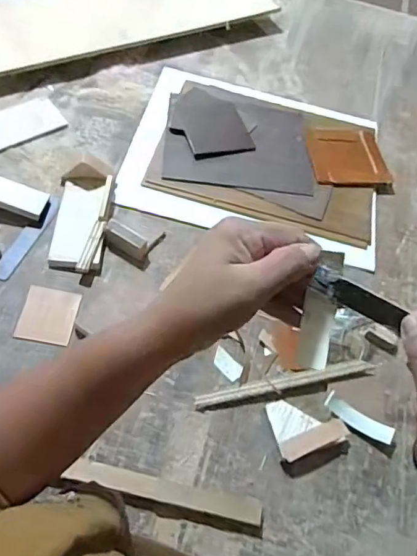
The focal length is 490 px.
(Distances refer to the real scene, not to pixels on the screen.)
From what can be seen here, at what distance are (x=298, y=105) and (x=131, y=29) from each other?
0.337 meters

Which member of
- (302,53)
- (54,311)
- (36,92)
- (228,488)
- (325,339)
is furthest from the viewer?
(302,53)

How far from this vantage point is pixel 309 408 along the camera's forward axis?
1.964ft

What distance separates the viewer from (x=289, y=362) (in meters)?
0.624

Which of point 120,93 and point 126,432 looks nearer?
point 126,432

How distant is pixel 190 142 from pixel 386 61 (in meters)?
0.511

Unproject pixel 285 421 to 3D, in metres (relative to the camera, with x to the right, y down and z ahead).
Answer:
(0.085, 0.162, 0.566)

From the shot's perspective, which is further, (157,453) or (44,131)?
(44,131)

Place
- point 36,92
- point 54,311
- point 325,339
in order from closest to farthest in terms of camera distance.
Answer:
point 325,339 → point 54,311 → point 36,92

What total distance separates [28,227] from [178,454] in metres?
0.365

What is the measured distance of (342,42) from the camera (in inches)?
40.15

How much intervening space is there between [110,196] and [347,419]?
0.433 metres

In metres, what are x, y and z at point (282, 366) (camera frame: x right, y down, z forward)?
(0.090, 0.109, 0.622)

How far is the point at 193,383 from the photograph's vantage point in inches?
23.18

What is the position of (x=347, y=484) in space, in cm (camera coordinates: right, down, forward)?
(15.2, 22.7, 56.1)

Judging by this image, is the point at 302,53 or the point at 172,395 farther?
the point at 302,53

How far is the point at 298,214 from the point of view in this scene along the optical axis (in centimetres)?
75.4

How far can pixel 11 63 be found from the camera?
79.9 centimetres

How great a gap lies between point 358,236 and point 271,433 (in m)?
0.337

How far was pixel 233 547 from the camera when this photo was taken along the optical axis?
507mm

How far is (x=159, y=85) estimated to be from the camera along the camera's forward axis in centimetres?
85.0

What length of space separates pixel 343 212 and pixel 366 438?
340 millimetres

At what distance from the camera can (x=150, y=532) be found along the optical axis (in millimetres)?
500
